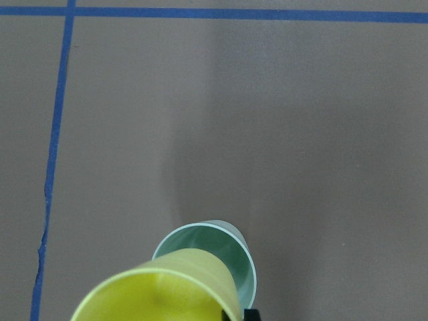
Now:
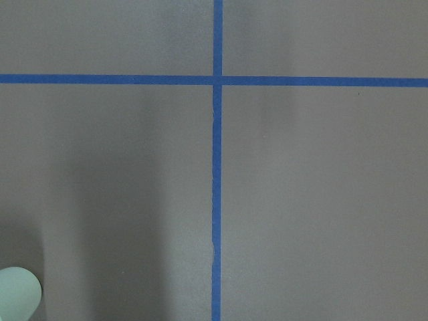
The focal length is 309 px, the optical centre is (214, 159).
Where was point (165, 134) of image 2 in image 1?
[409, 81]
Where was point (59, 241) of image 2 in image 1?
[271, 197]
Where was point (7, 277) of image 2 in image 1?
[227, 227]
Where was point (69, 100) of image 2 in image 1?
[297, 39]
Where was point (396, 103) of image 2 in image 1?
out of view
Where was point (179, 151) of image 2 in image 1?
[425, 103]
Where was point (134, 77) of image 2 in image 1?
[375, 15]
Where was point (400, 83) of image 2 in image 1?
out of view
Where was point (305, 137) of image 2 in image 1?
out of view
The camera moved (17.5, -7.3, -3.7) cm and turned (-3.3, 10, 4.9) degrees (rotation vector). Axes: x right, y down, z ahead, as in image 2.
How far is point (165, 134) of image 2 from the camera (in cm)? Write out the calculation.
Same point in image 1: (409, 81)
Lens distortion: small
Without the rotation = (409, 81) rotated by (3.3, -10, -4.9) degrees = (336, 56)
Shift in x = 336 - 165 = 171 px
Pixels from centre = 336 - 214 = 122 px
Depth = (focal length · move right - pixels from centre · move ahead) / shift = (309 · 17.5 - 122 · (-3.7)) / 171 = (5407.5 - (-451.4)) / 171 = 5858.9 / 171 = 34.3 cm
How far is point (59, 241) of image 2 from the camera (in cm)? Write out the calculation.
Same point in image 1: (271, 197)
Lens distortion: small
Without the rotation = (271, 197) rotated by (3.3, -10, -4.9) degrees = (219, 176)
Shift in x = 219 - 59 = 160 px
Pixels from centre = 219 - 214 = 5 px
Depth = (focal length · move right - pixels from centre · move ahead) / shift = (309 · 17.5 - 5 · (-3.7)) / 160 = (5407.5 - (-18.5)) / 160 = 5426 / 160 = 33.9 cm
